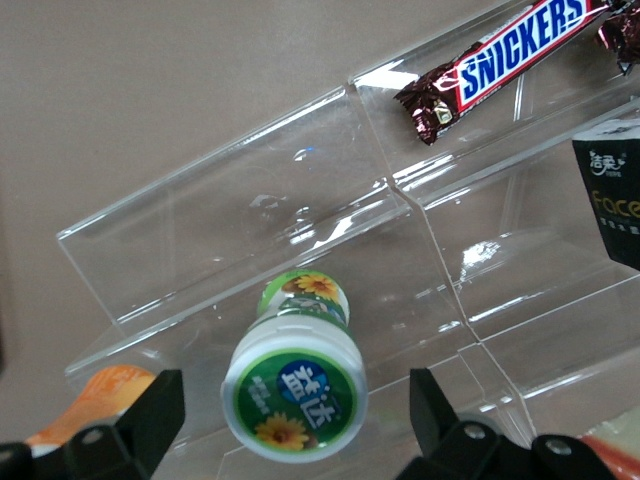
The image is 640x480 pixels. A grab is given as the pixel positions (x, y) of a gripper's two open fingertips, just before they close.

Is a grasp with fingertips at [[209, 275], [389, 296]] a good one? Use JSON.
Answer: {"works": false, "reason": "slips"}

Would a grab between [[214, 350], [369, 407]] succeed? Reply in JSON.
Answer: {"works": true}

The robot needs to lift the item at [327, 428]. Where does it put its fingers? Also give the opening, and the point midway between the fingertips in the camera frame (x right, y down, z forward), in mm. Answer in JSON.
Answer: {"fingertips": [[214, 348], [385, 373]], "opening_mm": 78, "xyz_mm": [-11, 54, 173]}

